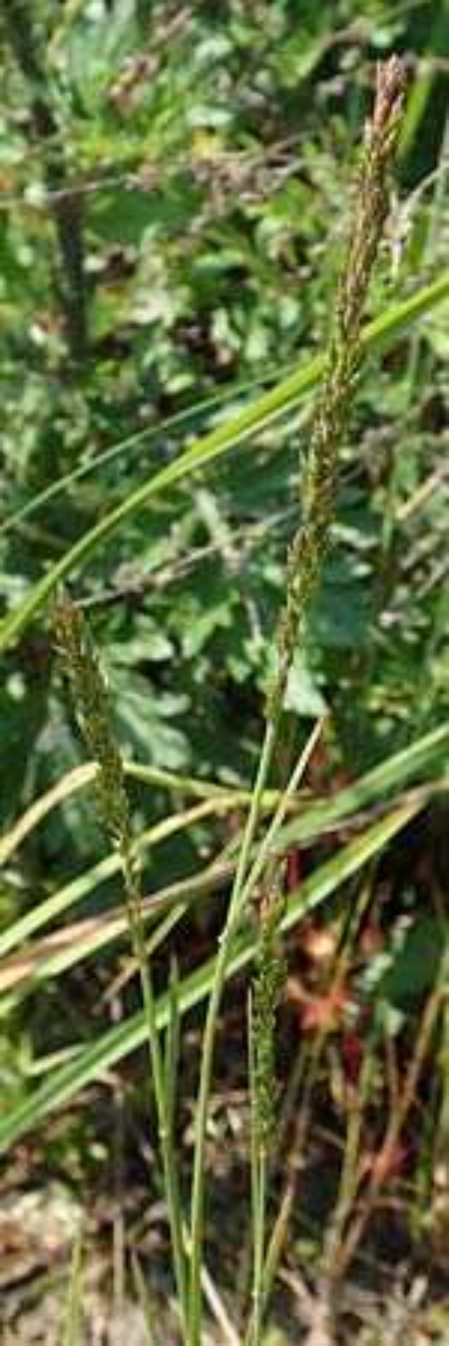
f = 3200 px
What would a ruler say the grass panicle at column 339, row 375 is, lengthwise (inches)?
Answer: It comes to about 5.9in.
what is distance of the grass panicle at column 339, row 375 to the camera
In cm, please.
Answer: Maybe 71.0cm.
